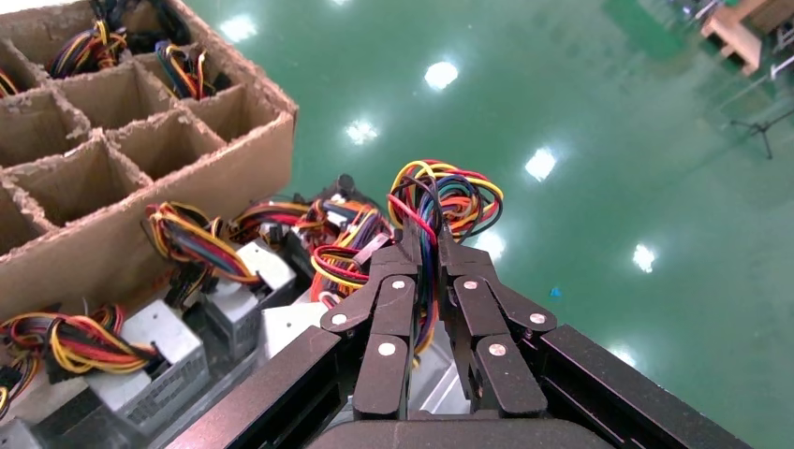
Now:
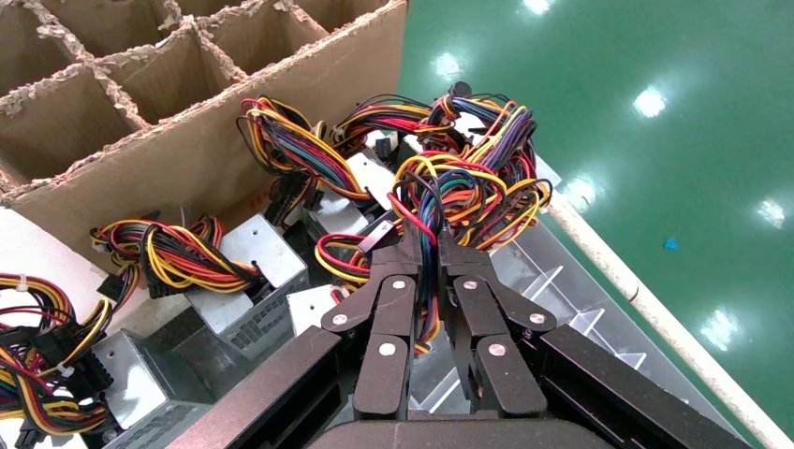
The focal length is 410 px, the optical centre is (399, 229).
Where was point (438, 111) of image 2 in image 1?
[313, 210]
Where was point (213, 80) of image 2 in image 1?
[118, 185]
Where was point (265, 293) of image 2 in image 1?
[162, 369]
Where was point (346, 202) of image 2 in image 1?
[238, 286]
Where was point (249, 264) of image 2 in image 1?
[148, 345]
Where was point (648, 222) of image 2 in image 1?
[536, 275]
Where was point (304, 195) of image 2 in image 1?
[201, 281]
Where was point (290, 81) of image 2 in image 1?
[190, 185]
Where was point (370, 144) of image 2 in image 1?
[264, 231]
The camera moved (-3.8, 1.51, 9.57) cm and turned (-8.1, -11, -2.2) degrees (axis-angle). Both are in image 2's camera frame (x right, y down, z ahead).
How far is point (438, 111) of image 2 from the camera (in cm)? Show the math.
In image 1: (313, 210)
Lens distortion: small
Corrected for the turn = (313, 210) rotated by (8.1, 11, 2.2) degrees = (394, 150)
Shift in x = 394 - 438 = -44 px
Pixels from centre = 394 - 399 = -5 px
Depth = (focal length × move right - pixels from centre × move ahead) / shift = (410 × (-3.8) - (-5) × 9.57) / (-44) = (-1558 - (-47.85)) / (-44) = -1510.15 / (-44) = 34.3 cm
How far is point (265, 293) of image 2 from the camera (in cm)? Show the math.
In image 1: (162, 369)
Lens distortion: small
Corrected for the turn = (162, 369) rotated by (8.1, 11, 2.2) degrees = (260, 291)
Shift in x = 260 - 265 = -5 px, too small to triangulate
Depth ≈ 32.6 cm
